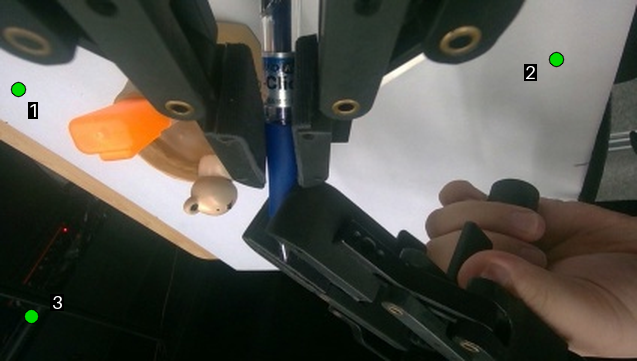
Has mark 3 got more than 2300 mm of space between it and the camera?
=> nope
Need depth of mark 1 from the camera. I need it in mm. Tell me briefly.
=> Estimated at 290 mm.
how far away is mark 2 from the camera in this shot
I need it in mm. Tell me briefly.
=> 188 mm.
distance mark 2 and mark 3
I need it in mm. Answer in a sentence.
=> That's roughly 2233 mm.
